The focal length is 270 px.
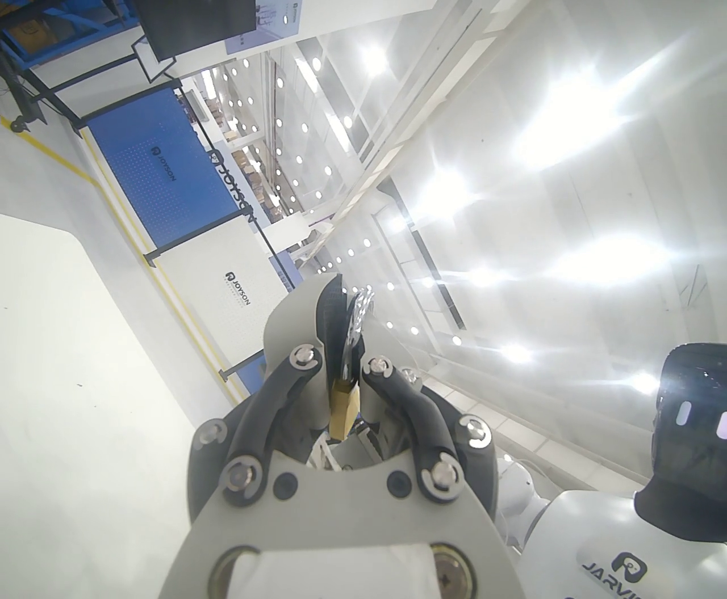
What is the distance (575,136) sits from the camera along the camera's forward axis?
2641 millimetres

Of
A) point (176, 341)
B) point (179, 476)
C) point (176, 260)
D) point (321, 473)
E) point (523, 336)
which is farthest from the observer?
point (523, 336)

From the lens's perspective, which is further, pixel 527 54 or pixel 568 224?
pixel 568 224

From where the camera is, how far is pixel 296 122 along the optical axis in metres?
5.670

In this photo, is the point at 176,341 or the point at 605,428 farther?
the point at 605,428

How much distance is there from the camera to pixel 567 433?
461.9cm

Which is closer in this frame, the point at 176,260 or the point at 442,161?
the point at 176,260

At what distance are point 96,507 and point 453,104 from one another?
180.57 inches

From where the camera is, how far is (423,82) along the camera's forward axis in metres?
3.357

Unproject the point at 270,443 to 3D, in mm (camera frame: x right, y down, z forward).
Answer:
(-21, 37, 69)

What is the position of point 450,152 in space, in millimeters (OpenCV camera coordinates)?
(1419, -2140, 3885)

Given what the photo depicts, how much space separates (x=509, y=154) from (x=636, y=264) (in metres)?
1.899

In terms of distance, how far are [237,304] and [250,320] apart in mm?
219

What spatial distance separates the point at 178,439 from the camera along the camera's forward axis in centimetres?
53.1

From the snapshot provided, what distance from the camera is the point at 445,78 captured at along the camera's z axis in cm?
310.0

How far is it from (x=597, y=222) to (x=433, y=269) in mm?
2757

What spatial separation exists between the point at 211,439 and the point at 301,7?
3675 millimetres

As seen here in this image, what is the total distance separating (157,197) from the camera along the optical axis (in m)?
2.687

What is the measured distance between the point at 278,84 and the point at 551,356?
23.701 ft

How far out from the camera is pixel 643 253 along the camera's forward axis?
8.720 feet

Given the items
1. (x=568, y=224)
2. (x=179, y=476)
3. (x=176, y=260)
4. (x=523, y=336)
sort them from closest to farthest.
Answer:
(x=179, y=476) < (x=176, y=260) < (x=568, y=224) < (x=523, y=336)

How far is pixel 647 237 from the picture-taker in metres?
2.568

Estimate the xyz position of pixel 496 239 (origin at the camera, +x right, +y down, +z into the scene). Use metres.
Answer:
(2.128, -0.896, 3.995)
